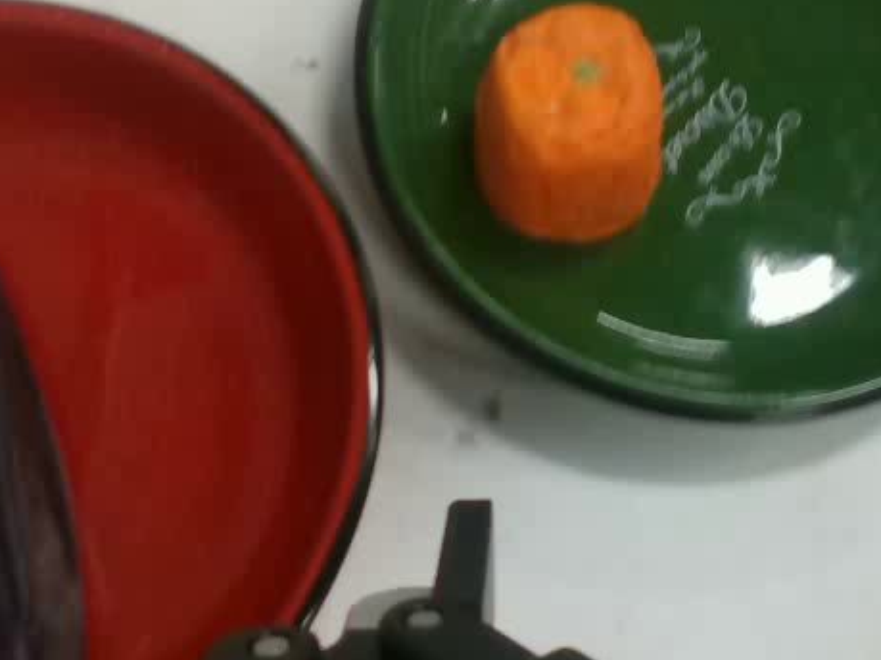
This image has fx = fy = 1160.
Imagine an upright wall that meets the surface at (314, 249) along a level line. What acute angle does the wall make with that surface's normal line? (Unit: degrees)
55°.
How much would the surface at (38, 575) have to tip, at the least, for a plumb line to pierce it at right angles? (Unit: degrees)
61°.
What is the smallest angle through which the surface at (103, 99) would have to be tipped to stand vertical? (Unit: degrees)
34°.
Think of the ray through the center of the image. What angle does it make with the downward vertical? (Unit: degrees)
20°.
